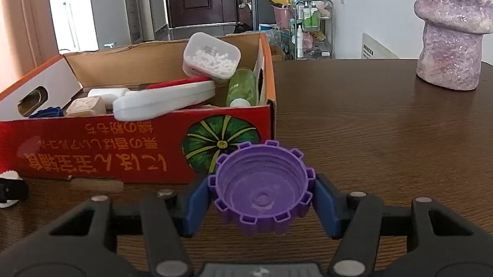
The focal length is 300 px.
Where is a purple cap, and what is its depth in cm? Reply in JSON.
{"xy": [260, 186], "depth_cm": 14.0}
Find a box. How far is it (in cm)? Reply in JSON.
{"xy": [169, 148], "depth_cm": 21.8}
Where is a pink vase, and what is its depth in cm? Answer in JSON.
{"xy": [456, 3], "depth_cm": 32.6}
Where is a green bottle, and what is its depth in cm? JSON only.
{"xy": [241, 95], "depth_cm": 32.7}
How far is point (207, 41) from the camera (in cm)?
33.8
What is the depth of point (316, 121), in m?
0.33
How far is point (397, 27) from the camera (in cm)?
100.1
